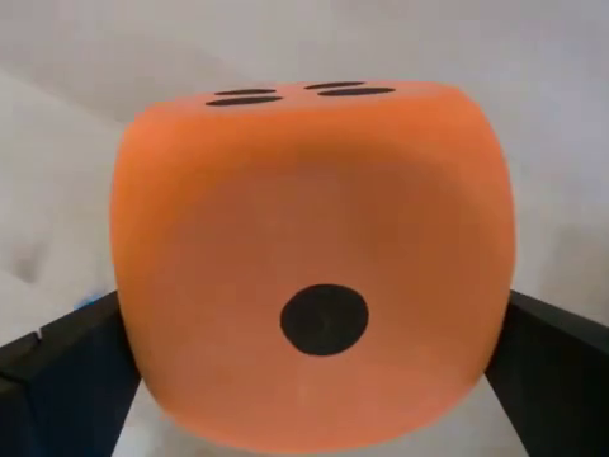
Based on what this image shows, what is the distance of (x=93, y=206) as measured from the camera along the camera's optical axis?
0.196 m

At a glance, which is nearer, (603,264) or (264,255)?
(264,255)

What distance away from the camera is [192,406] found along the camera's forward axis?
0.260ft

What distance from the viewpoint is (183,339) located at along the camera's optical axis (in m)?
0.075

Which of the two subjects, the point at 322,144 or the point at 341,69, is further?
the point at 341,69

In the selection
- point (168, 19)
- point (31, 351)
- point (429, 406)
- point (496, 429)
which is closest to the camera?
point (31, 351)

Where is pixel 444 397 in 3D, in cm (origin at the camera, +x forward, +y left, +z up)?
(8.6, -2.9, -3.5)

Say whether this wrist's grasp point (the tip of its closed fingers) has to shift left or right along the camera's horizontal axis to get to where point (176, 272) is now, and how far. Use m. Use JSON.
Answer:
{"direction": "left", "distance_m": 0.025}

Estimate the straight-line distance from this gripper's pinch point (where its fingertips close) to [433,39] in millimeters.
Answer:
140

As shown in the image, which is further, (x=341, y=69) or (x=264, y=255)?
(x=341, y=69)

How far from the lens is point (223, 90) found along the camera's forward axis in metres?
0.189

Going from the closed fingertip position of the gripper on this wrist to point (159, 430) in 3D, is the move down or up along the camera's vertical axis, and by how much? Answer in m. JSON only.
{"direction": "down", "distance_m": 0.092}

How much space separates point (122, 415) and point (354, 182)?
69 millimetres

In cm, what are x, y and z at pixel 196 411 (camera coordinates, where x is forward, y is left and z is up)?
(8.0, 2.2, -3.6)

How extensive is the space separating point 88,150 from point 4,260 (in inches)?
2.95

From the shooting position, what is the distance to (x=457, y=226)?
0.251 feet

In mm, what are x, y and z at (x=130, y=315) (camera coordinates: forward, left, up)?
(75, 33, -16)

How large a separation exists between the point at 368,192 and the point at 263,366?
0.125 feet

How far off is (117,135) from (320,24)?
107 mm

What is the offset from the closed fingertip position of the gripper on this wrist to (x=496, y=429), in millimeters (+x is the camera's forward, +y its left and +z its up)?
(114, -99, -88)

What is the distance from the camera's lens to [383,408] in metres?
0.084

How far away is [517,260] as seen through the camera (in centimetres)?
20.7

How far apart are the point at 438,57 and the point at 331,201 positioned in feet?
0.484

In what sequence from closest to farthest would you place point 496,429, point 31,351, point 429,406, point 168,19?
point 31,351
point 429,406
point 168,19
point 496,429

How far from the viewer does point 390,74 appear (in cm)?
18.9

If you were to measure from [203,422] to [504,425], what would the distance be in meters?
0.201

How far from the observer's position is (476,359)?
0.279 feet
